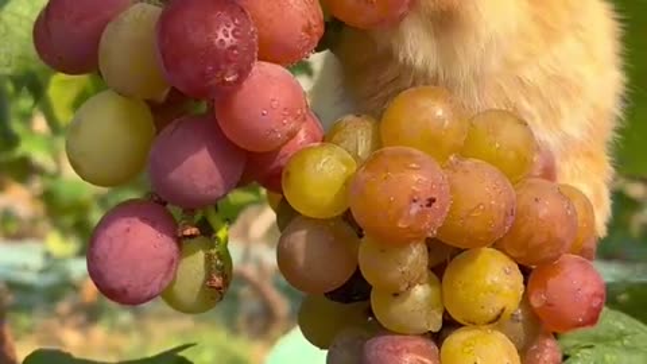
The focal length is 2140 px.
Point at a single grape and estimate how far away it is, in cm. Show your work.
Pixel: (134, 252)
Edges: (119, 302), (148, 201)
Size in the image = sqrt((148 - 119)^2 + (302 - 201)^2) = 105 px
Real size ≈ 2.4 cm
Depth = focal length * real size / size in the image = 2140 * 2.4 / 105 = 48.9 cm
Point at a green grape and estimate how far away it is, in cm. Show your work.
Pixel: (109, 139)
Edges: (89, 182), (128, 99)
Size in the image = sqrt((128 - 89)^2 + (182 - 99)^2) = 92 px
Real size ≈ 2.1 cm
Depth = focal length * real size / size in the image = 2140 * 2.1 / 92 = 48.8 cm
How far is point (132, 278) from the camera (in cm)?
48.3
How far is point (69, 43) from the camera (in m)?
0.493
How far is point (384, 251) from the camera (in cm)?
49.0
